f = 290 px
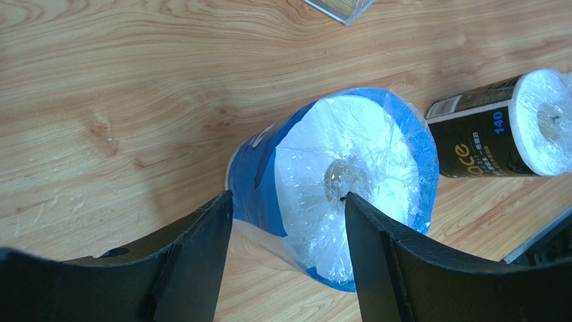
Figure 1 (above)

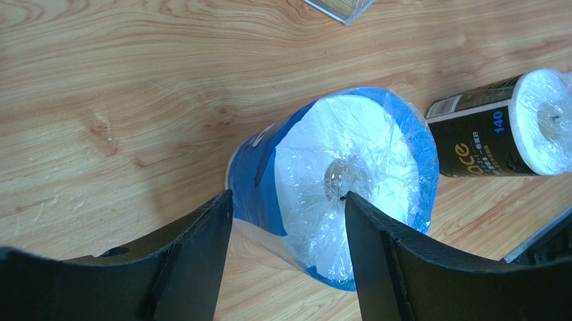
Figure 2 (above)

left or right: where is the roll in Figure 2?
right
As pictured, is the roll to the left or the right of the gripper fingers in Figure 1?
right
